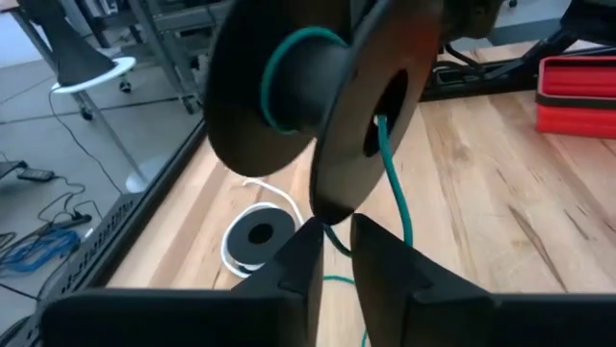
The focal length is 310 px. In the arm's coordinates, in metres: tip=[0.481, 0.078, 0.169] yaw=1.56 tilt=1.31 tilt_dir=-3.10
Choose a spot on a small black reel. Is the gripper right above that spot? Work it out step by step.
Small black reel: pixel (330, 61)
Where the gripper would land: (339, 231)
Error right in the image ≈ 0.007 m (measured parallel to the ground, though from here the point appears left of the landing spot)
Error up in the image ≈ 0.009 m
Image right, in the arm's axes = (cos(yaw), sin(yaw)) = (cos(1.56), sin(1.56)) = (0.011, 1.000)
Image up, in the arm's axes = (-sin(yaw), cos(yaw)) = (-1.000, 0.011)
Move = error right * image right + error up * image up = 0.007 * (0.011, 1.000) + 0.009 * (-1.000, 0.011) = (-0.009, 0.007) m
New position = tip + move = (0.481, 0.078) + (-0.009, 0.007) = (0.472, 0.085) m
Distance to move = sqrt((-0.009)^2 + 0.007^2) = 0.011 m
Lined up (within 0.02 m)? 0.011 < 0.02, so yes
